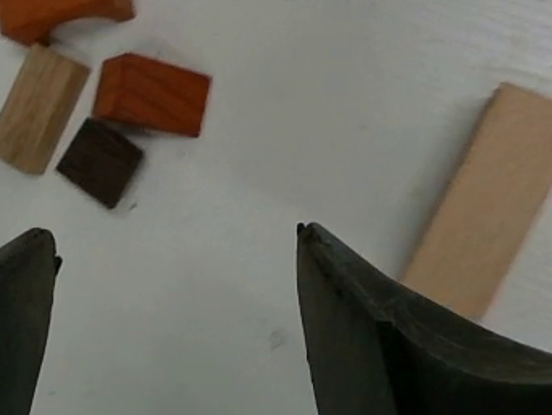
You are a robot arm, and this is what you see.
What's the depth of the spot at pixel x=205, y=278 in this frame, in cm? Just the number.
28.6
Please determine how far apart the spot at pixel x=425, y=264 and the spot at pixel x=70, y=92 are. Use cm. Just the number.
18.0
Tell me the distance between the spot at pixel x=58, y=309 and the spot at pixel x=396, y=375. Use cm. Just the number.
25.8
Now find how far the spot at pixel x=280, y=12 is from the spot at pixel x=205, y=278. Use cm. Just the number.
12.3
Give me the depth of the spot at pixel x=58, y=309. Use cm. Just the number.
30.3
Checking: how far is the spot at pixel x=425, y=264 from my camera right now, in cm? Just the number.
23.5
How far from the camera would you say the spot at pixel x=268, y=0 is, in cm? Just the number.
28.4
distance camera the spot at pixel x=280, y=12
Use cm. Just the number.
28.2
